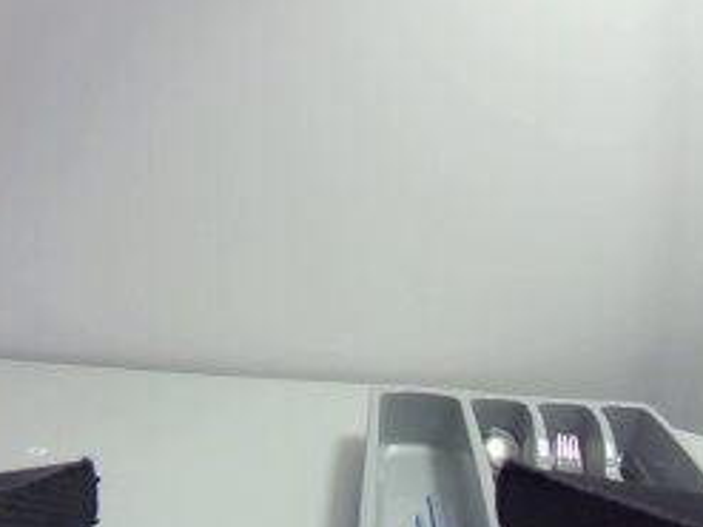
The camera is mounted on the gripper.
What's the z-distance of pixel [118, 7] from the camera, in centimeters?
~72.6 centimeters

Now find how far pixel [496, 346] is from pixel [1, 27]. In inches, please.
~30.4 inches

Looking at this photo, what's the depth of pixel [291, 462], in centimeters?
~55.9 centimeters

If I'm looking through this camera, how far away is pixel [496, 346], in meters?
~0.830 meters

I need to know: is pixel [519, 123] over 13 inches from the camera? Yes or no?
yes

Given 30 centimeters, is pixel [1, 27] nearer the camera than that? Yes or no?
no

